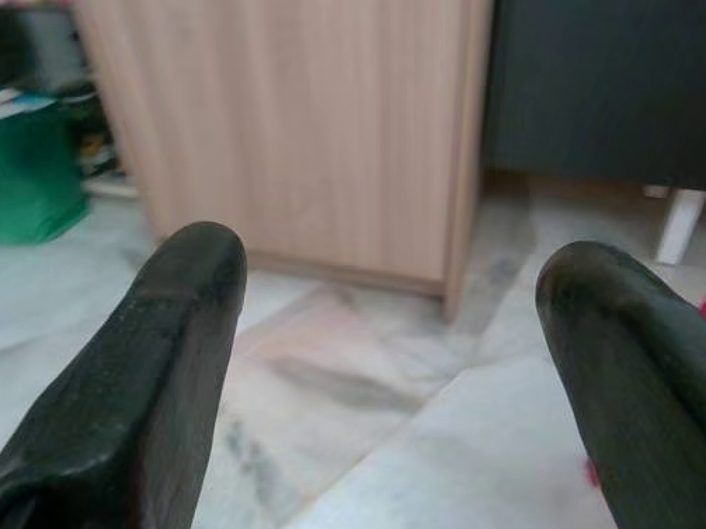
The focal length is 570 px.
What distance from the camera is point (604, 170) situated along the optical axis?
90.9cm

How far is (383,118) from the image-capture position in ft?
2.56

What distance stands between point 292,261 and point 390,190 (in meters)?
0.26

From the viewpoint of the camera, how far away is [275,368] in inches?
36.59

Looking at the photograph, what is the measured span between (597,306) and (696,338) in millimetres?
16

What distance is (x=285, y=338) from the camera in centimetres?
97.7

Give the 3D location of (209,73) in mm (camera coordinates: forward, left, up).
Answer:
(818, 209, 279)

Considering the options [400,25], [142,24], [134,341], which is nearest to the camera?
[134,341]

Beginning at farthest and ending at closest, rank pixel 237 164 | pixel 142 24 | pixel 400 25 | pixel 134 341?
1. pixel 237 164
2. pixel 142 24
3. pixel 400 25
4. pixel 134 341

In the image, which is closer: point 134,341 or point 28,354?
point 134,341

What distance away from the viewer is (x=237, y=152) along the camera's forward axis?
2.931 feet

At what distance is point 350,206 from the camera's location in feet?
2.94

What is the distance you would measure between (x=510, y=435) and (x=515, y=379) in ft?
0.34

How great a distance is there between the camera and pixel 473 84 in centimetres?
72.5

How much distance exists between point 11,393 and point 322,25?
2.454 feet

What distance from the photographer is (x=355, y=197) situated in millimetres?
881

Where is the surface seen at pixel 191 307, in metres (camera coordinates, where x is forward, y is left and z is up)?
(0.073, 0.021, -0.006)

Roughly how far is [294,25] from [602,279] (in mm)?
732

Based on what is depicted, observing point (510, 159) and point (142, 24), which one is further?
point (510, 159)

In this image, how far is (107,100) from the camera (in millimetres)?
904

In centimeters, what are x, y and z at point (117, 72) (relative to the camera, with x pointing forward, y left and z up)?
(86.4, 36.5, 29.8)

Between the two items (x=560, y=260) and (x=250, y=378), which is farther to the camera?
(x=250, y=378)

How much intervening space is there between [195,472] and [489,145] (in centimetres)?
92.3
